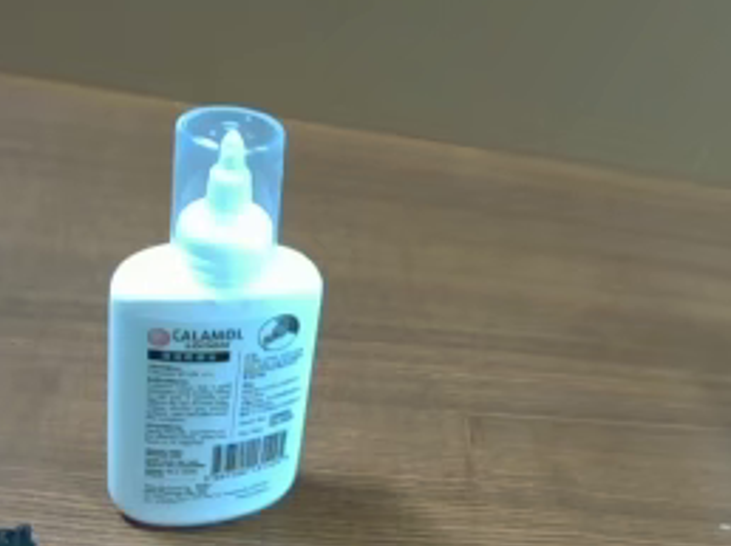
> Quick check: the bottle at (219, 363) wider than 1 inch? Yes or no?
yes
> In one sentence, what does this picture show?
A white plastic bottle with a printed label and a clear cap stands upright on a brown wooden surface.
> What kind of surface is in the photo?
A brown wood-grain surface
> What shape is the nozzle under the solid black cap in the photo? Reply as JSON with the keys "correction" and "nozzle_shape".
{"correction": "The cap is not solid black; it is clear and see-through.", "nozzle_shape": "pointed"}
